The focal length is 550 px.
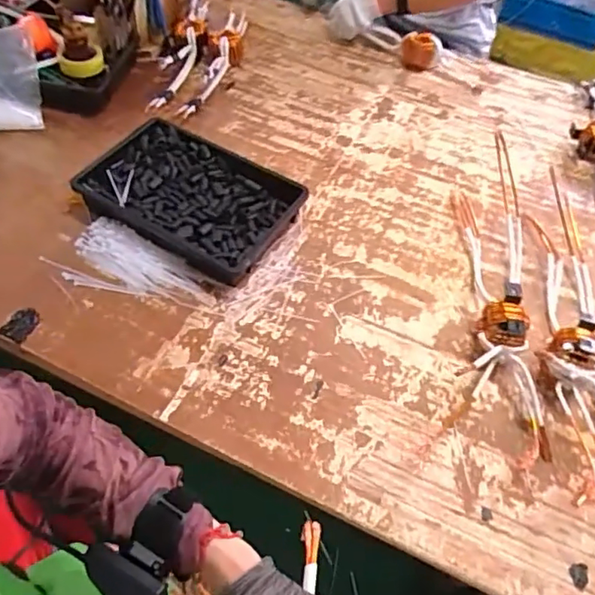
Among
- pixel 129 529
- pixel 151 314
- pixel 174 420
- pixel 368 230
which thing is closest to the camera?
pixel 129 529

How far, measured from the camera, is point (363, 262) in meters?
1.00

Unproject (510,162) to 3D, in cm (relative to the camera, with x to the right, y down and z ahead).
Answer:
(45.3, -28.9, 119.7)

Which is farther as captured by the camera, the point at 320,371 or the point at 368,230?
the point at 368,230

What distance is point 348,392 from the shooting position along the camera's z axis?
852 mm

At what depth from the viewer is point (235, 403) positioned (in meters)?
0.82

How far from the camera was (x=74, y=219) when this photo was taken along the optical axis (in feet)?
3.30

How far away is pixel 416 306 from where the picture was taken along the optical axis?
960mm

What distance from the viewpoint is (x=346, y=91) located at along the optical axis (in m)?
1.32

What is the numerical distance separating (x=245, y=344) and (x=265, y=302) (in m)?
0.09

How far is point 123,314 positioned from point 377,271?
44.6 centimetres

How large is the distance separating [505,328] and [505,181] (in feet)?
1.42

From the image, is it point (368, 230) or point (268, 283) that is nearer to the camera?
point (268, 283)

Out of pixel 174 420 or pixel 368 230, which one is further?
pixel 368 230

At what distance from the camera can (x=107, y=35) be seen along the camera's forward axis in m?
1.25

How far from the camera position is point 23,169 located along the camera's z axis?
3.525 ft

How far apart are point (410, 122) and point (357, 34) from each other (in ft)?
1.02

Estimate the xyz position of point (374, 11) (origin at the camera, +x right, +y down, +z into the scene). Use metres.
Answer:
(0.187, -0.699, 1.364)

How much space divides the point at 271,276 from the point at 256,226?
10.9 centimetres

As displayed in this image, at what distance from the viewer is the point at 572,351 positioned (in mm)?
837

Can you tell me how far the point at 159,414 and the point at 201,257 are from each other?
285 mm

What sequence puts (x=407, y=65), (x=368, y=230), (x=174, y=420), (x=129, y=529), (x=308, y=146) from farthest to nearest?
(x=407, y=65), (x=308, y=146), (x=368, y=230), (x=174, y=420), (x=129, y=529)

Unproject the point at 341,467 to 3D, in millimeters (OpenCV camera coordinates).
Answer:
(62, 239, 778)
